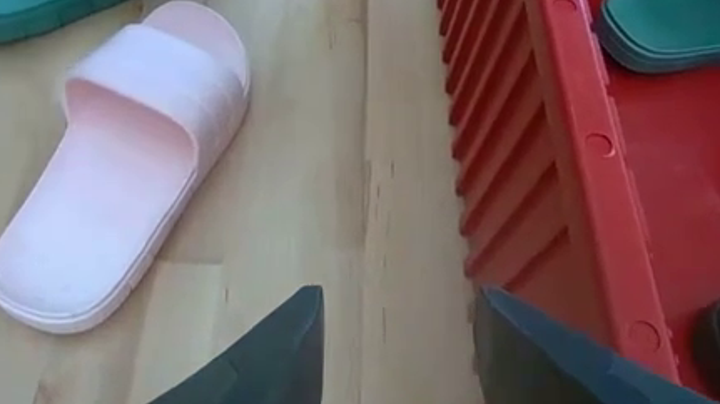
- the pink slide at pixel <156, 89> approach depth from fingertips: 9.5 in.
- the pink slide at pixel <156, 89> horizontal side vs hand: Left.
